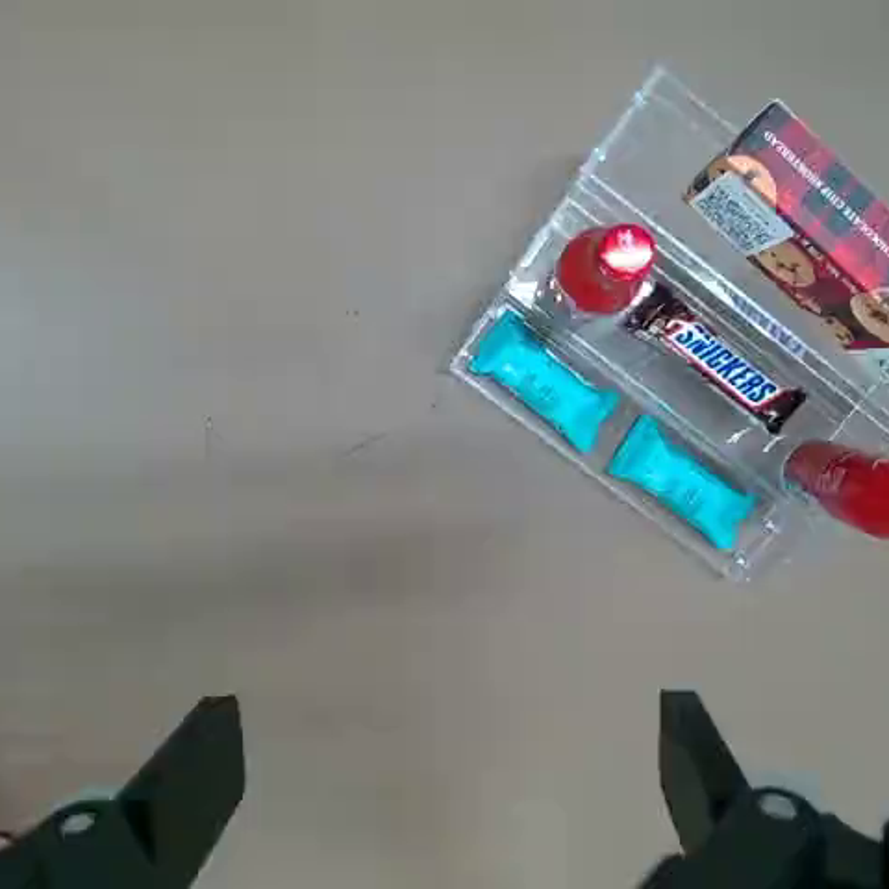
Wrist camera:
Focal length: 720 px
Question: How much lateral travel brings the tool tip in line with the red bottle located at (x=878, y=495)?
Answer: Right 237 millimetres

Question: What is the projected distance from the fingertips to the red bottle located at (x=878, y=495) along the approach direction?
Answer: 276 millimetres

